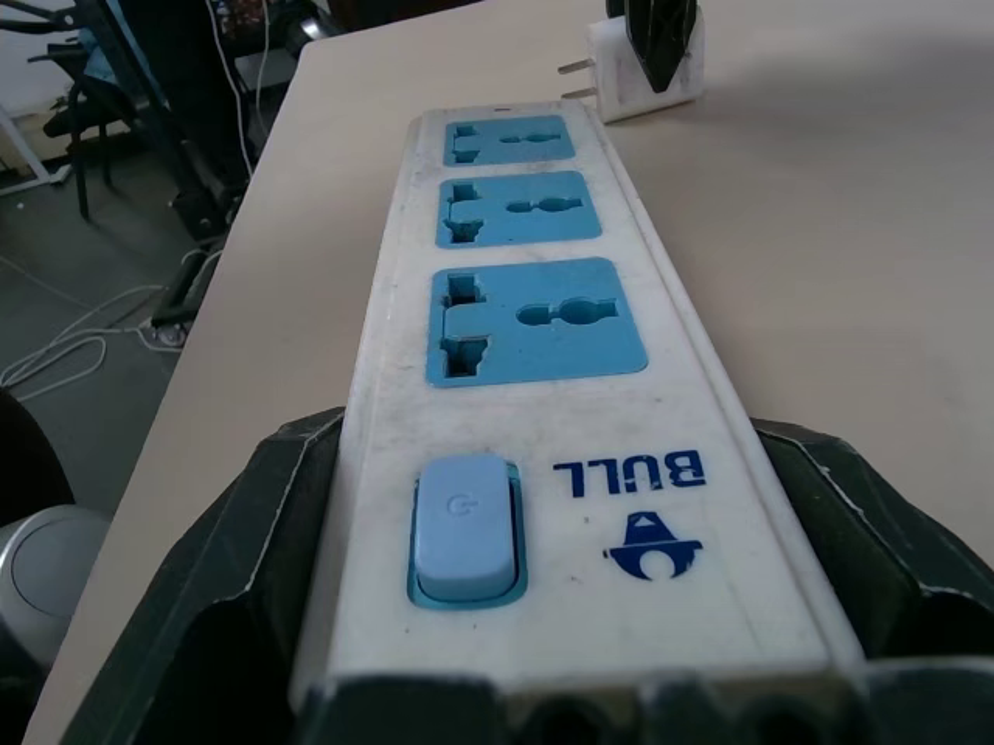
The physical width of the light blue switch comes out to 1.1 centimetres.
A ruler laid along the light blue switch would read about 1.6 centimetres.
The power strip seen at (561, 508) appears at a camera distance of 6.9 centimetres.
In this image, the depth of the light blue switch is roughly 6.6 centimetres.
